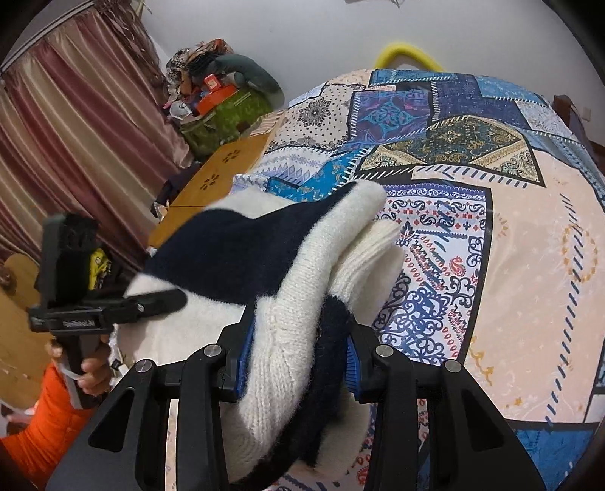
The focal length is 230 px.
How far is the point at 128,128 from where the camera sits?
1.17 m

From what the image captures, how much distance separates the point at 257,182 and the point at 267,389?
0.46 m

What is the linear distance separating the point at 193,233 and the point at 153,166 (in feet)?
5.19

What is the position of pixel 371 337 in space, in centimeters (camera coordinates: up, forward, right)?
(-3.5, 8.5, 3.1)

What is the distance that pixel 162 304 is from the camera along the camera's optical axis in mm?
161

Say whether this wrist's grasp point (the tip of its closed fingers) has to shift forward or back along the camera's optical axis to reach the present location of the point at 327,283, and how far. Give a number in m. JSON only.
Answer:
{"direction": "back", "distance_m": 0.031}

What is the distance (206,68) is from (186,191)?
1031mm

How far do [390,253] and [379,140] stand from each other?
1.117ft

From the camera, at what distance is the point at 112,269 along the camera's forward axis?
1199 millimetres

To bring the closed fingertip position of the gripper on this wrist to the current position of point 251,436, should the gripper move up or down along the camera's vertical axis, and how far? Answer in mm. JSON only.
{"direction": "down", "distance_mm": 27}

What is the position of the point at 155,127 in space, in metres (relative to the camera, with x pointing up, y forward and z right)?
(0.935, 1.358, -1.049)

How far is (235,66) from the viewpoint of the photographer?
110.8 cm

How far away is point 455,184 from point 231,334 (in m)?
0.22

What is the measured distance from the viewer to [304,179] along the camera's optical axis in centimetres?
47.6

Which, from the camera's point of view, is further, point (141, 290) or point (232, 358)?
point (141, 290)

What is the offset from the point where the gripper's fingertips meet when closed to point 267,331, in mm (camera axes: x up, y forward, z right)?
(7, -48, -11)

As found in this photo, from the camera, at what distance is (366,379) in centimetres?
6.6

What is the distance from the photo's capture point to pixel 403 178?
0.21 m

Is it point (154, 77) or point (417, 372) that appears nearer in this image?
point (417, 372)

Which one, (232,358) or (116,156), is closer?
(232,358)

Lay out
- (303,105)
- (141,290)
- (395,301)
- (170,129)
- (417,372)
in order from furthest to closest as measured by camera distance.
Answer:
(170,129)
(303,105)
(141,290)
(395,301)
(417,372)

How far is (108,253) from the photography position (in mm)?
1196

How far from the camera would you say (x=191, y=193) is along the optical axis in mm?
731

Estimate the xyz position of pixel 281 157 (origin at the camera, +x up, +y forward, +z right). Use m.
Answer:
(0.212, 0.501, -0.028)

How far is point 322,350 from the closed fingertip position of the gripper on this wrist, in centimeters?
4.6

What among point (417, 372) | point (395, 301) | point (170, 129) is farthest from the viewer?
point (170, 129)

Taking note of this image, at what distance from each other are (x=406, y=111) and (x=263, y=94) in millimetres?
1365
